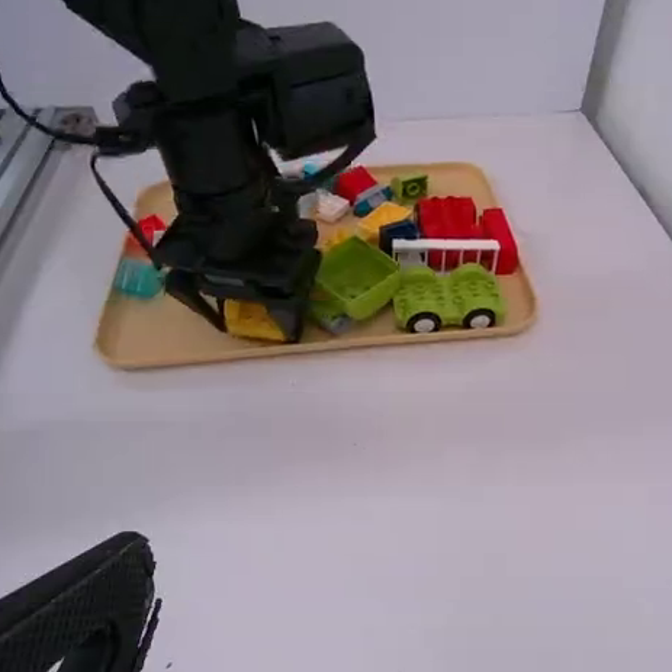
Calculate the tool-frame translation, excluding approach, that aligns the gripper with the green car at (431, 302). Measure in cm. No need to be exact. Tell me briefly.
It's 1 cm to the right and 10 cm down.
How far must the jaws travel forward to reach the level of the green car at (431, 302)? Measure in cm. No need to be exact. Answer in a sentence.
Moving straight along its axis, the tool tip reaches the level of the green car at (431, 302) after 39 cm.
